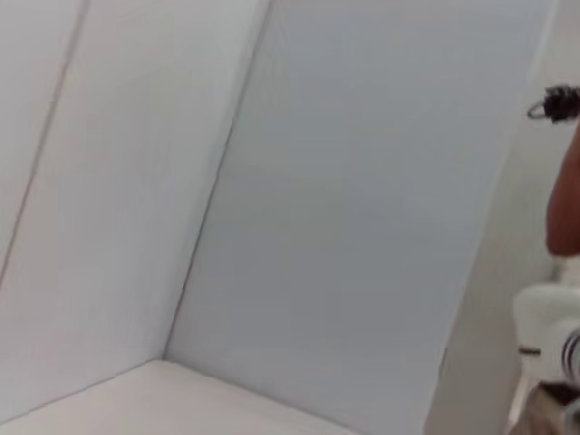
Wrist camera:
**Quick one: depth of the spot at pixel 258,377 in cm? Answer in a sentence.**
The camera sees the spot at pixel 258,377 at a depth of 79.9 centimetres.

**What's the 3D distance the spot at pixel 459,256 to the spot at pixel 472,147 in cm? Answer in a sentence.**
The direct distance between the spot at pixel 459,256 and the spot at pixel 472,147 works out to 14.3 centimetres.

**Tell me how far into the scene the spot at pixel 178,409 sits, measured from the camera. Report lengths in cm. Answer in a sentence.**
By my estimate, the spot at pixel 178,409 is 68.8 centimetres from the camera.

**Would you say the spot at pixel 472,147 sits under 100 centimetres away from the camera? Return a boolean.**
True

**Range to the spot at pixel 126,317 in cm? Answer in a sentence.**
In camera coordinates, the spot at pixel 126,317 has a depth of 70.0 centimetres.

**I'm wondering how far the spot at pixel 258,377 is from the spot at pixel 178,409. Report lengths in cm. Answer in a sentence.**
Taking depth into account, the spot at pixel 178,409 and the spot at pixel 258,377 are 14.5 centimetres apart.

